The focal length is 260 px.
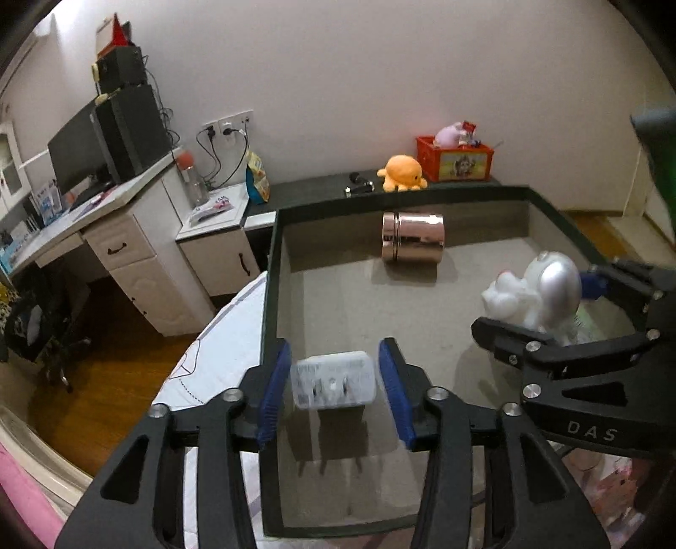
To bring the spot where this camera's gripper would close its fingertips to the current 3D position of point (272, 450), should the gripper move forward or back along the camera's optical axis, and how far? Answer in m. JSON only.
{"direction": "back", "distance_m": 0.036}

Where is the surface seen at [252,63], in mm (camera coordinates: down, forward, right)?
(-893, 773, -332)

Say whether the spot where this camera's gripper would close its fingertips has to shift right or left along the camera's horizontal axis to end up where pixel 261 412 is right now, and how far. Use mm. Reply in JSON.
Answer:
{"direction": "left", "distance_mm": 22}

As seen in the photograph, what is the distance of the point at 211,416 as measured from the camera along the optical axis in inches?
2.52

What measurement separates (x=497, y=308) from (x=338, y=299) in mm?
124

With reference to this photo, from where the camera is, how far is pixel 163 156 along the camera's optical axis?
860 millimetres

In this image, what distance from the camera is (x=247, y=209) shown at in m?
1.004

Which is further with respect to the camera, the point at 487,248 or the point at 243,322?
the point at 487,248

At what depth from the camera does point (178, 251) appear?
91.9cm

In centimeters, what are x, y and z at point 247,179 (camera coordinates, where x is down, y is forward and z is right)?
(-39.9, 96.2, -33.9)

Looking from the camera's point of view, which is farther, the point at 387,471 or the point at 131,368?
the point at 131,368

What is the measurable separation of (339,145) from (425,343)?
1127 millimetres

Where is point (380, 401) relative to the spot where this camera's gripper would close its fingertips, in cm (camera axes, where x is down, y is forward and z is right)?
(4.1, 1.5, 3.0)

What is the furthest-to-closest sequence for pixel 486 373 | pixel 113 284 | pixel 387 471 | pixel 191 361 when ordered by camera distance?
pixel 113 284
pixel 191 361
pixel 486 373
pixel 387 471

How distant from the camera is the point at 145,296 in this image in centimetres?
88.5

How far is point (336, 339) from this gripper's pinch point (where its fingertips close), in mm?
54

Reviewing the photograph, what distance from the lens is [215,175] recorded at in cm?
109.6

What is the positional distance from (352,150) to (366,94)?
0.932 ft

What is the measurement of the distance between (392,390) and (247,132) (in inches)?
47.49

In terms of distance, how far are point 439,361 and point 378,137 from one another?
1162 millimetres

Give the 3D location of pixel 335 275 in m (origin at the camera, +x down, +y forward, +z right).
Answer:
(-0.002, 0.230, 0.003)

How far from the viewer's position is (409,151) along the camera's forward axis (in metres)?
1.124

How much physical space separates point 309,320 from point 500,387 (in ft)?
0.487

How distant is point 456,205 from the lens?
0.227m

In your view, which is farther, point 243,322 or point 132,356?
point 132,356

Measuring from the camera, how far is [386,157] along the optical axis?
114.1cm

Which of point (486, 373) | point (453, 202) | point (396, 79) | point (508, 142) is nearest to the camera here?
point (486, 373)
